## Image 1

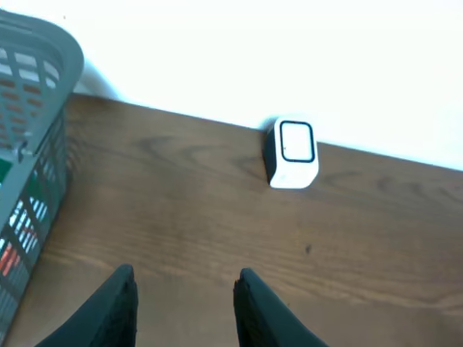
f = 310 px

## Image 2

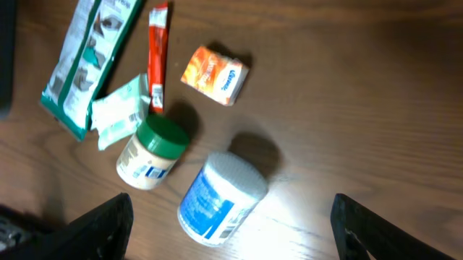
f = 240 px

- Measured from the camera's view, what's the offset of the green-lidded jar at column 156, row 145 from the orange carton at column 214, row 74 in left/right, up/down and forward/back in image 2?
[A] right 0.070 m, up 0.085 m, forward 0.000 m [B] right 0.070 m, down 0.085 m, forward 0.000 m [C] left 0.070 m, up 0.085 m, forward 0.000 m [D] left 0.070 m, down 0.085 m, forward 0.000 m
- D
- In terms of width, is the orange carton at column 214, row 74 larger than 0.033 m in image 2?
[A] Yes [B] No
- A
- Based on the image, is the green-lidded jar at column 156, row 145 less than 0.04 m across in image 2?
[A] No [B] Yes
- A
